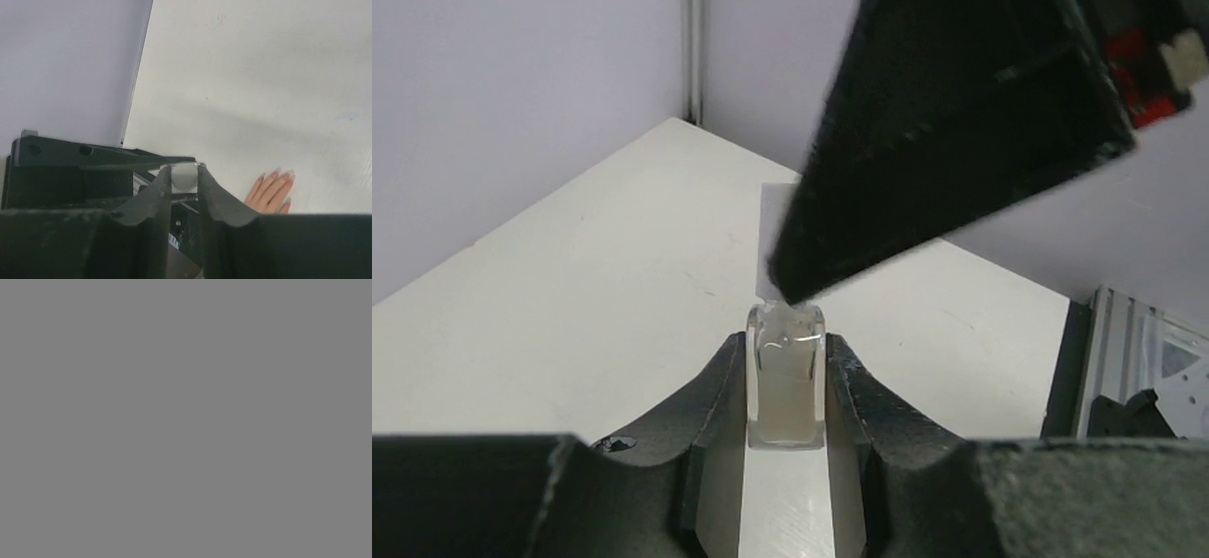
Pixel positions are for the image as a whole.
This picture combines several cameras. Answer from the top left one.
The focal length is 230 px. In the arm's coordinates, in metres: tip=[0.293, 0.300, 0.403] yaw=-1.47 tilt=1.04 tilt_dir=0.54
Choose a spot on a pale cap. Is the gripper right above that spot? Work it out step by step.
Pale cap: at (184, 178)
Where the gripper would land: (299, 153)
Gap right in the picture ≈ 0.014 m, ignoring height (the point only appears left of the landing spot because of the viewpoint)
Gap up in the picture ≈ -0.003 m
Picture right, in the arm's axes = (cos(yaw), sin(yaw)) = (cos(-1.47), sin(-1.47)) = (0.101, -0.995)
Picture up, in the arm's axes = (-sin(yaw), cos(yaw)) = (0.995, 0.101)
Move = gap right × picture right + gap up × picture up = 0.014 × (0.101, -0.995) + (-0.003) × (0.995, 0.101) = (-0.002, -0.014) m
New position = tip + move = (0.293, 0.300) + (-0.002, -0.014) = (0.291, 0.286) m
Distance to move = √((-0.002)² + (-0.014)²) = 0.014 m
Lined up (within 0.02 m)? 0.014 < 0.02, so yes
